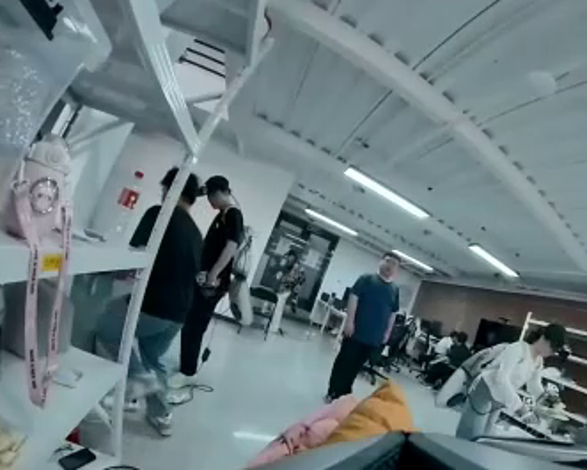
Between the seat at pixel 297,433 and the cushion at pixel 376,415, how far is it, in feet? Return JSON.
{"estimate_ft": 0.5}

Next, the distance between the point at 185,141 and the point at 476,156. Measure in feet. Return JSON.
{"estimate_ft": 7.2}

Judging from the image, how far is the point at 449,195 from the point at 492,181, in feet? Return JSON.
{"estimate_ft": 2.5}

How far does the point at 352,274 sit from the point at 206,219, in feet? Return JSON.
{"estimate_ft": 8.7}

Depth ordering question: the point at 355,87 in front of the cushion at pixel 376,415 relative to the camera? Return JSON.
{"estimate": false}

